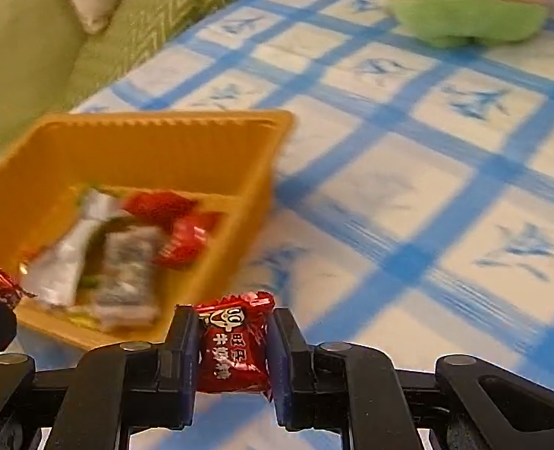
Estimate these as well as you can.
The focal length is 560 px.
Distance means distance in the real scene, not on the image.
Work out how far pixel (218, 376) is from pixel (287, 70). Answer in a sentence.
Between pixel (218, 376) and pixel (287, 70), the distance is 19.6 in.
how far away is pixel (493, 294) from the camera in this shot
Answer in a sentence.
The depth at pixel (493, 294) is 12.9 in.
Pixel (287, 70) is less than 30 in from camera, true? Yes or no?
Yes.
Camera-to-pixel (260, 279) range? Answer in a sentence.
Pixel (260, 279) appears at a camera distance of 15.3 in.
Need depth of pixel (58, 90) from the camera. Answer in a sentence.
The distance between the lens and pixel (58, 90) is 54.7 in.
Estimate the distance from the camera to pixel (218, 376). Answer in a sentence.
Relative to the camera, pixel (218, 376) sits at a depth of 5.1 in.
Check which of pixel (20, 45) and pixel (542, 21) is farther from the camera. Answer in a sentence.
Out of pixel (20, 45) and pixel (542, 21), the one further from the camera is pixel (20, 45).
